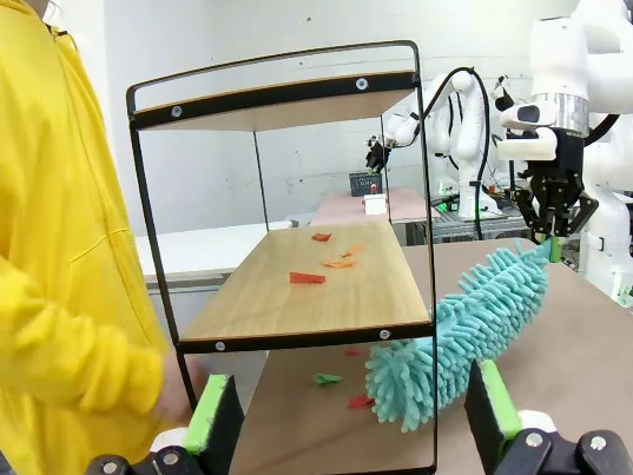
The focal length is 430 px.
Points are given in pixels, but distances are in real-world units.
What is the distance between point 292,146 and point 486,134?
1978mm

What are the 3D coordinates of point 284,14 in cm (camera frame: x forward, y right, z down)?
(337.4, -27.8, -194.4)

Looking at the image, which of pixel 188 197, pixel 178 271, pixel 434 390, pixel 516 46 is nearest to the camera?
pixel 434 390

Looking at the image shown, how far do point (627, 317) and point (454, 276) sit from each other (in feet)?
1.208

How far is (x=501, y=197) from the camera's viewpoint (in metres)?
2.244

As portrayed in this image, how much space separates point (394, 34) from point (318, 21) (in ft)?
2.158

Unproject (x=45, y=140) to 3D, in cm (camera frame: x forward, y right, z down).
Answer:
(38.5, -29.0, -10.5)

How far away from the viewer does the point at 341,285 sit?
0.400m

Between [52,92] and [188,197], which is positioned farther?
[188,197]

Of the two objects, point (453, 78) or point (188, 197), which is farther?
point (188, 197)

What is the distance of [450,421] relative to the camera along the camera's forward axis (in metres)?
0.416

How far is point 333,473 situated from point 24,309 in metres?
0.327

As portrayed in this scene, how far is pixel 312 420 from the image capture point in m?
0.451

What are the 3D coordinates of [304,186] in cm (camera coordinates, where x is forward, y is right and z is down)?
(362.4, -10.0, -43.3)

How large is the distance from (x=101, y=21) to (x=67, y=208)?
1.717 m

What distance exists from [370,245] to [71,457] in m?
0.452

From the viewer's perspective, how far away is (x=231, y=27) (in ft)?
11.148

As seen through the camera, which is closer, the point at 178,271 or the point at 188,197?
the point at 178,271

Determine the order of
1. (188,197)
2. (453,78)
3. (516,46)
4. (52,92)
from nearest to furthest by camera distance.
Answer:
(52,92) < (453,78) < (188,197) < (516,46)

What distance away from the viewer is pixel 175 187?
250.0cm

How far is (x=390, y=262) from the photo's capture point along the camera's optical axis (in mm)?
454

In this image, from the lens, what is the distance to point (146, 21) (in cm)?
211.8

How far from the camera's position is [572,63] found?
473 mm
